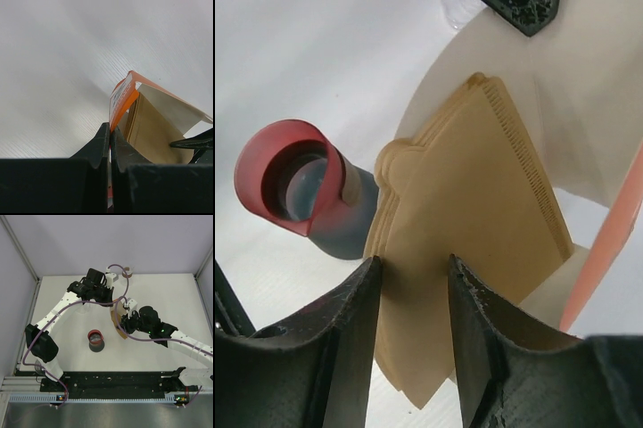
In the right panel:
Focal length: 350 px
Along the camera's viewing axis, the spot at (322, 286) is 34.3 centimeters out.
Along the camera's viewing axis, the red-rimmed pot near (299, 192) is 28.4 centimeters out.
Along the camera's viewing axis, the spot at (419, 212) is 14.1 centimeters out.
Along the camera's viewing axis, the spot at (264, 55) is 43.8 centimeters out.
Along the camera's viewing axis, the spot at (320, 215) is 23.6 centimeters out.
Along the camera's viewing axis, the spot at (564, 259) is 19.6 centimeters out.
